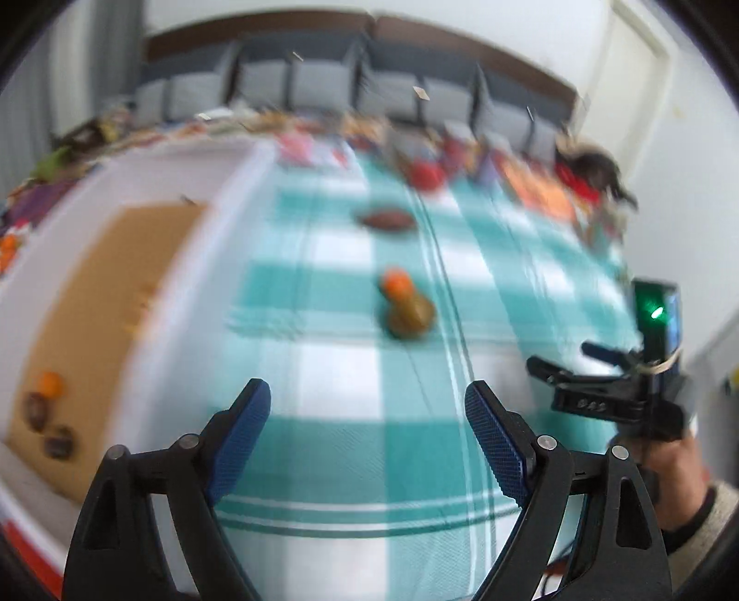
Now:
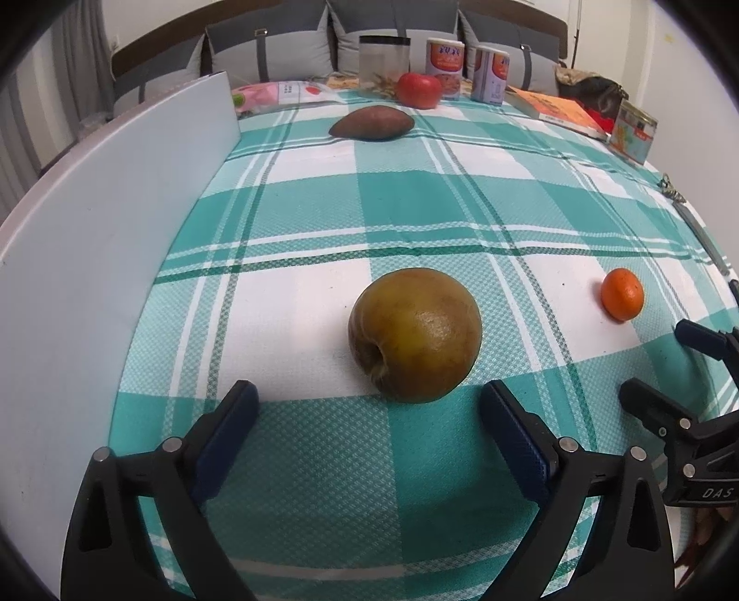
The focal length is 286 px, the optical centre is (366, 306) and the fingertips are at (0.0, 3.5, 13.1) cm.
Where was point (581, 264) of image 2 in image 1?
[508, 351]
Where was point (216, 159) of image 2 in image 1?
[261, 221]
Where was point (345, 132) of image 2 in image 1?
[365, 222]
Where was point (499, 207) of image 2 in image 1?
[461, 307]
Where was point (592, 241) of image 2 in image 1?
[522, 335]
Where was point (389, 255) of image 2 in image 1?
[386, 338]
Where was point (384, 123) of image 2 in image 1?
[395, 221]
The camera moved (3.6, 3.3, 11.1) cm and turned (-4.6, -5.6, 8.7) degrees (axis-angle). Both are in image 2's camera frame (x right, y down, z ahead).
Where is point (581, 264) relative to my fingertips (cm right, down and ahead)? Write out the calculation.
Match in image 1: (508, 351)
Lens distortion: too large to triangulate
Depth by eye: about 15.6 cm
Right of the camera: about 15.0 cm
Down from the camera: about -2.9 cm
From the fingertips = (right, down, depth) - fingertips = (15.0, -2.9, 15.6) - (0.0, 3.5, 13.1) = (15.0, -6.4, 2.5) cm
Between the fingers? no
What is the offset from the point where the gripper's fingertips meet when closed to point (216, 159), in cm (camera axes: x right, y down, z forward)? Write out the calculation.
Match in image 1: (261, 221)
Lens distortion: too large to triangulate
Depth by eye: about 24.0 cm
Right of the camera: about -15.6 cm
Down from the camera: about -15.3 cm
From the fingertips = (right, down, depth) - fingertips = (-15.6, -15.3, 24.0) - (0.0, 3.5, 13.1) = (-15.6, -18.8, 10.9) cm
Between the fingers? no
